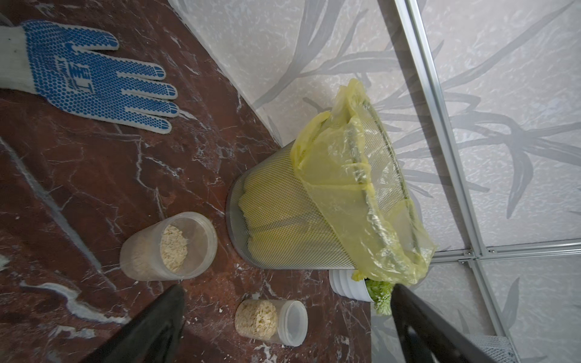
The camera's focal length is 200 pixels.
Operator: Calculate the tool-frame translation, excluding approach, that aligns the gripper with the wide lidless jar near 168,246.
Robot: The alignment correction needed for the wide lidless jar near 168,246 in the gripper's own frame is 14.9 cm to the left and 9.5 cm down.
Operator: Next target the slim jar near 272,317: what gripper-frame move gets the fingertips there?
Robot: Move 2.6 cm to the left, 23.1 cm down and 12.9 cm forward.
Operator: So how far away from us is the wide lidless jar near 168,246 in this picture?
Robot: Approximately 25.2 cm.
